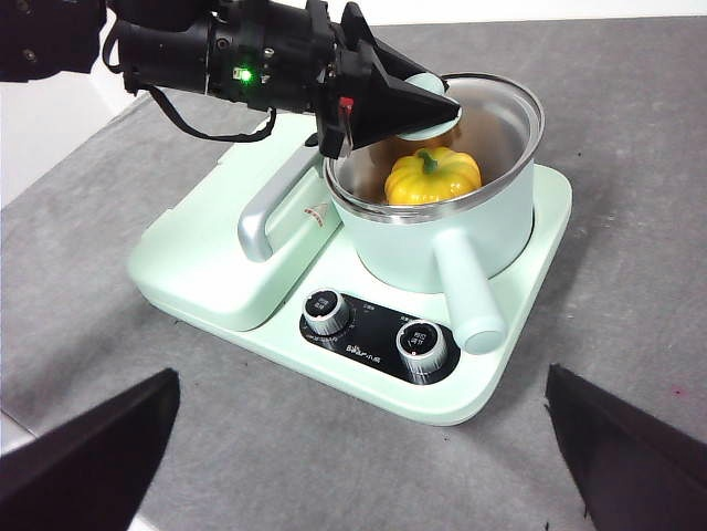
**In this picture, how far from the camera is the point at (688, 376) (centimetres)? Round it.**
35 centimetres

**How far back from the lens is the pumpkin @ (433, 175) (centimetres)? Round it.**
40 centimetres

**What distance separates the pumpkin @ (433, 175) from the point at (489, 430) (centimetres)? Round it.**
20 centimetres

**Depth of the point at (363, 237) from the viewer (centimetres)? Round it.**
37 centimetres

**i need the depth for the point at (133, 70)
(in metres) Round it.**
0.28 metres

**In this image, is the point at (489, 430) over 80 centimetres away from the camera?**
no

